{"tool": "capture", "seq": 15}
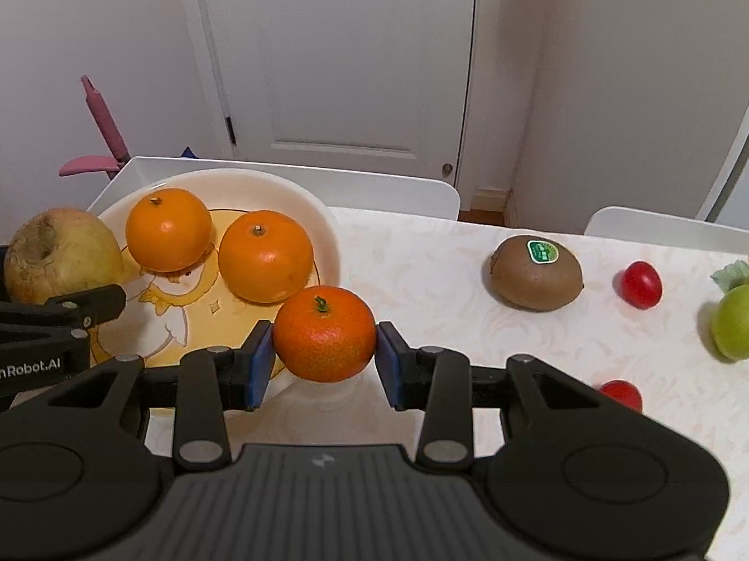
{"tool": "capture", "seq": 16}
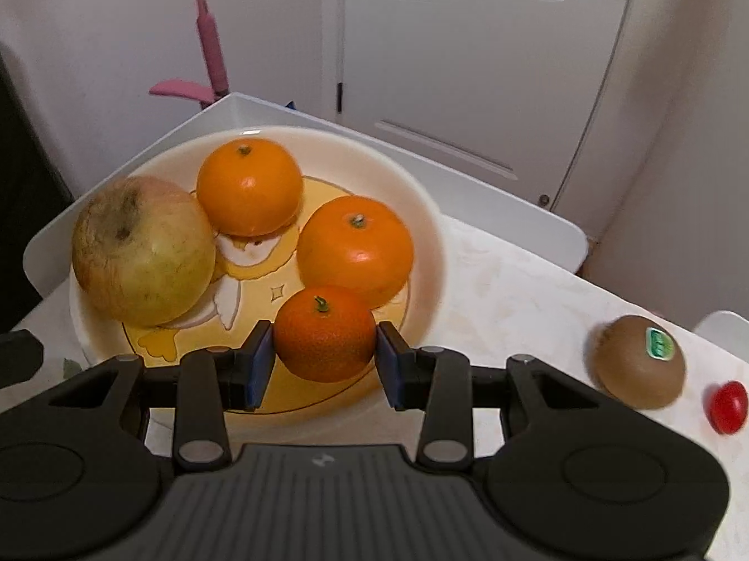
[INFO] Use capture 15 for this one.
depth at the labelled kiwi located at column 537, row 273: 220 mm
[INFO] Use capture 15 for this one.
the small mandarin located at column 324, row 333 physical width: 33 mm
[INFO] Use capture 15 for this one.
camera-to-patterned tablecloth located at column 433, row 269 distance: 267 mm
